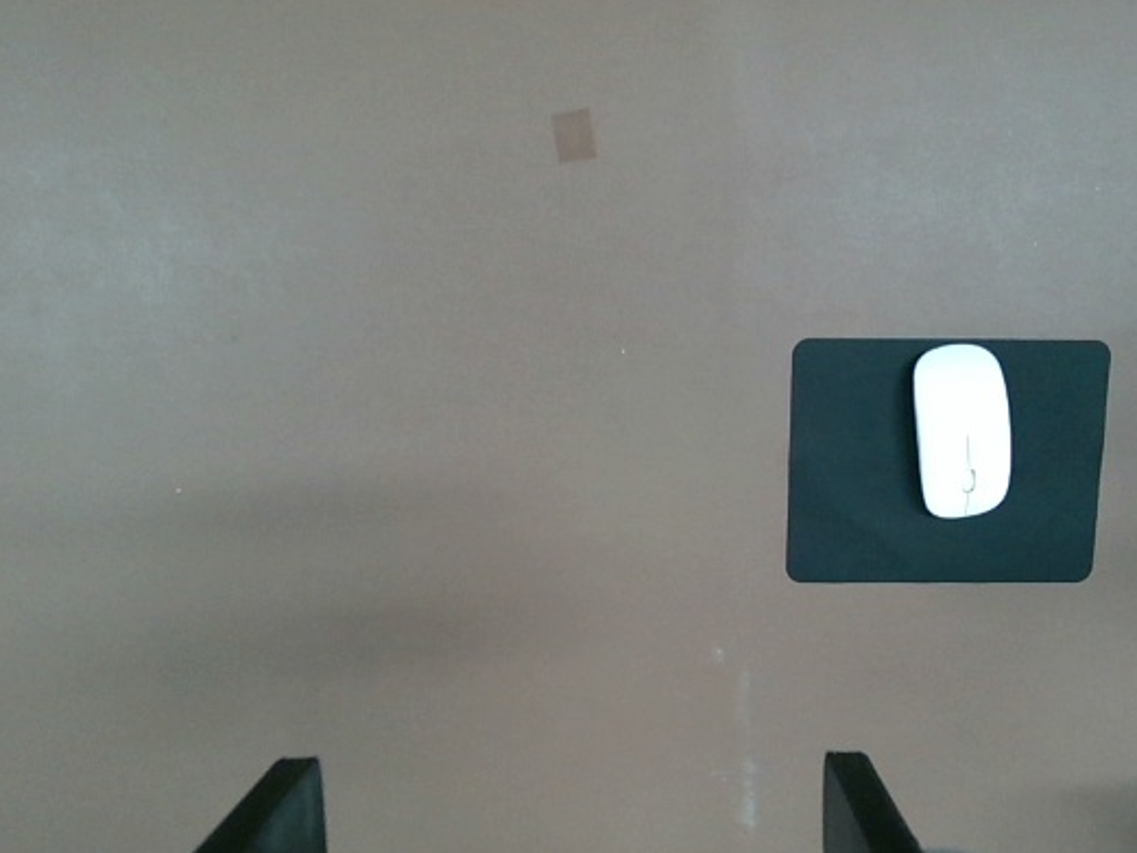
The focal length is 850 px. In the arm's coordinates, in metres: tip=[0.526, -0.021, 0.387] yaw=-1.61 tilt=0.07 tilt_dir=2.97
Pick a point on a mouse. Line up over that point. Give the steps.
Mouse: at (961, 387)
Spot straight below the gripper: (621, 448)
Gap right in the picture: about 0.216 m
Gap up in the picture: about 0.037 m
Picture right, in the arm's axes = (cos(yaw), sin(yaw)) = (cos(-1.61), sin(-1.61)) = (-0.039, -0.999)
Picture up, in the arm's axes = (-sin(yaw), cos(yaw)) = (0.999, -0.039)
Move = gap right * picture right + gap up * picture up = 0.216 * (-0.039, -0.999) + 0.037 * (0.999, -0.039) = (0.029, -0.217) m
Goal = tip + move = (0.526, -0.021) + (0.029, -0.217) = (0.555, -0.238) m
Distance to move = sqrt(0.029^2 + (-0.217)^2) = 0.219 m
Lined up already (within 0.02 m)? 0.219 >= 0.02, so no
